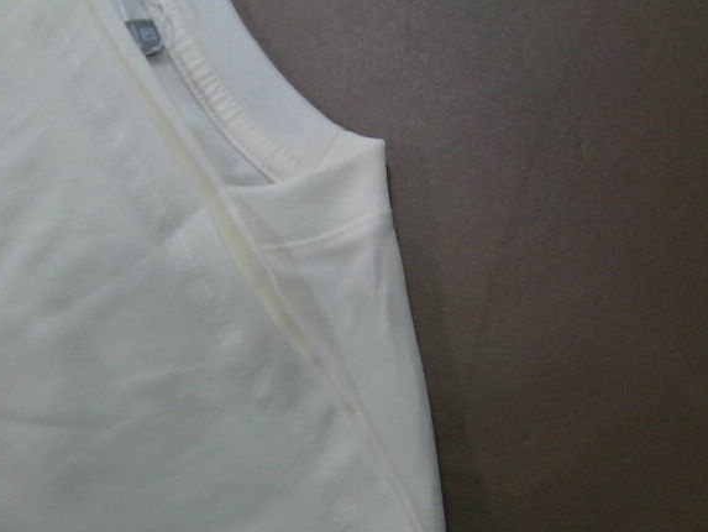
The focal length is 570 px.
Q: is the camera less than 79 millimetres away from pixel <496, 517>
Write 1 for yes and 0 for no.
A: 0
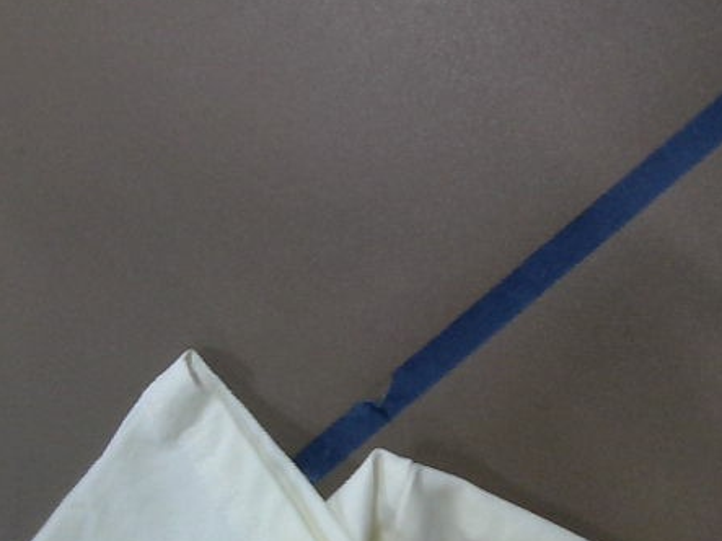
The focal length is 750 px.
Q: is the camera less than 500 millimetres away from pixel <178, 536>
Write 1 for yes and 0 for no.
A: 1
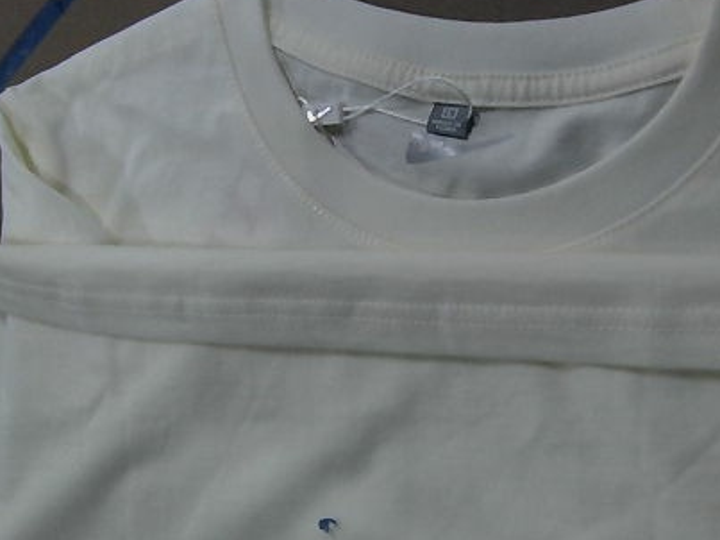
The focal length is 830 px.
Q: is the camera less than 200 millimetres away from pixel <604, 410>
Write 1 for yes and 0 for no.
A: 0
